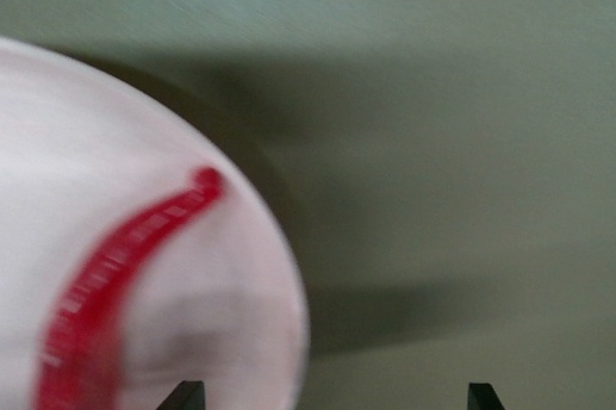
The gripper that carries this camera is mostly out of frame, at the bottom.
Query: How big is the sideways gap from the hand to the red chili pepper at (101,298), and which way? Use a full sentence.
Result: The off-center distance of the red chili pepper at (101,298) from the gripper centerline is 0.086m to the left.
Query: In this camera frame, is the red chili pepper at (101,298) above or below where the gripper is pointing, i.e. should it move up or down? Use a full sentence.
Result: In the camera picture, the jaws need to travel toward the red chili pepper at (101,298) by going up.
